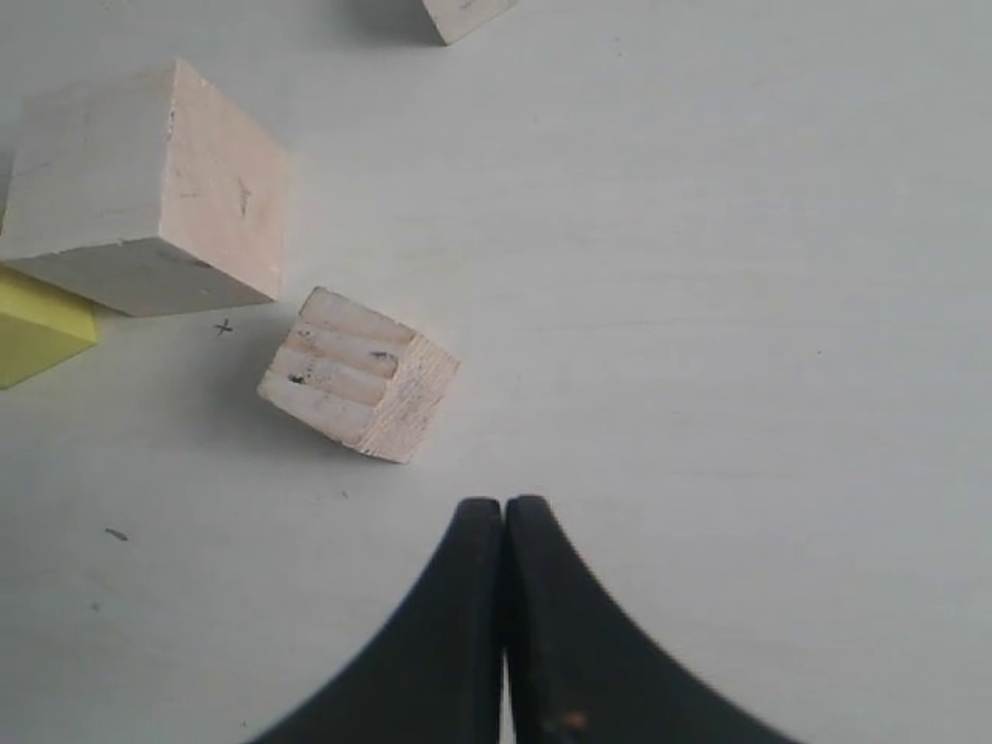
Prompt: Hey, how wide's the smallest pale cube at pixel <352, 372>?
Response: It measures about 6.7 centimeters.

